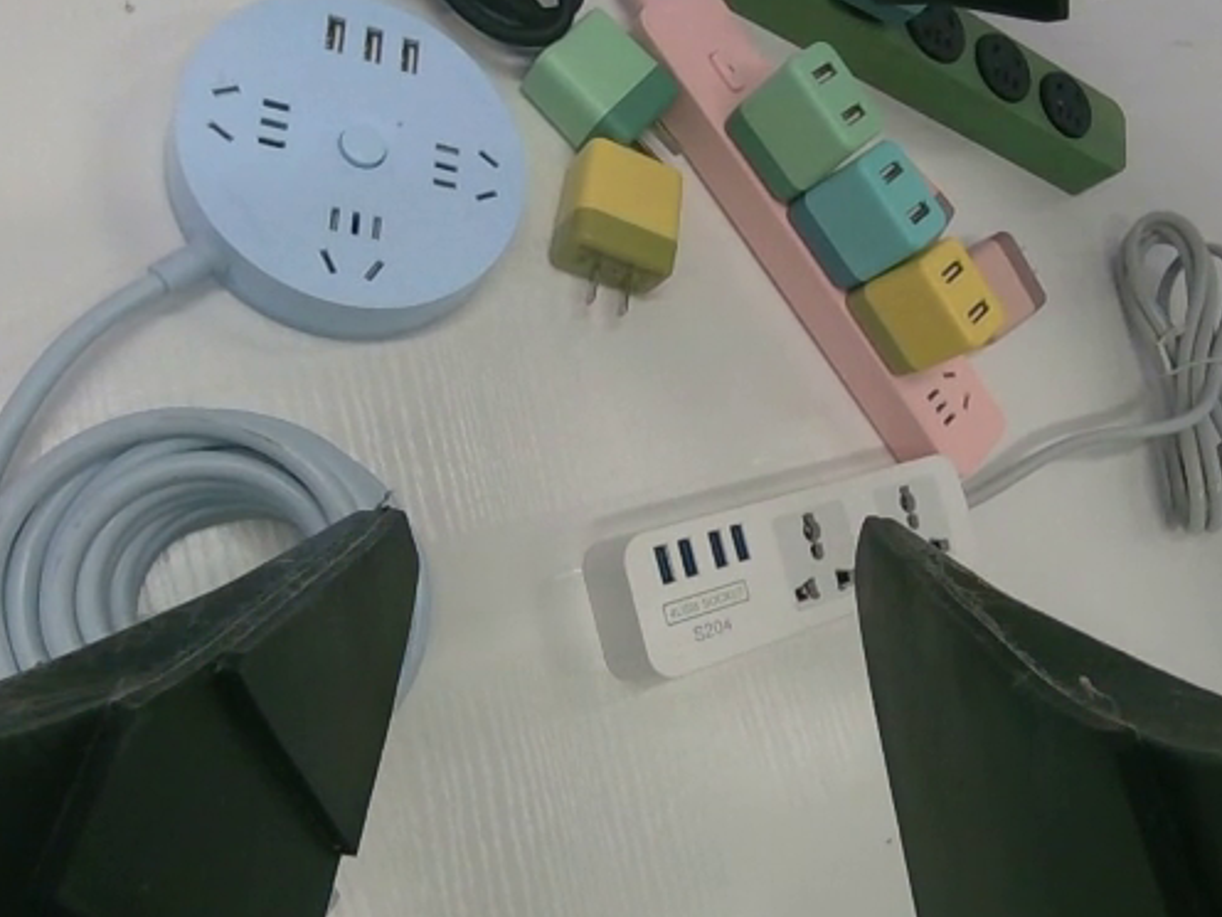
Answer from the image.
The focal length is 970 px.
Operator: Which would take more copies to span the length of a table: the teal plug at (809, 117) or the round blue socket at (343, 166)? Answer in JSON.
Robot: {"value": "the teal plug"}
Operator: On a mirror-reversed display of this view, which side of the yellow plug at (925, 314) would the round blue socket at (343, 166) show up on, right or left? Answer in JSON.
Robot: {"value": "right"}
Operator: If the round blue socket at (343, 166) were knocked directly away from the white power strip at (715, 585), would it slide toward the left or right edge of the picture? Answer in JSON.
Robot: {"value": "left"}
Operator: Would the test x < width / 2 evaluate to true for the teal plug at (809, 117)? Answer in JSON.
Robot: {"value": "no"}
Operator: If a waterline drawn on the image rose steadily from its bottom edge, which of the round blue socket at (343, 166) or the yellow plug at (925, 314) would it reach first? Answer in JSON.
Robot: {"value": "the yellow plug"}
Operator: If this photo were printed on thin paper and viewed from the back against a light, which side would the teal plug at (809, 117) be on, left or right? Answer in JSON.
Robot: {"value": "left"}
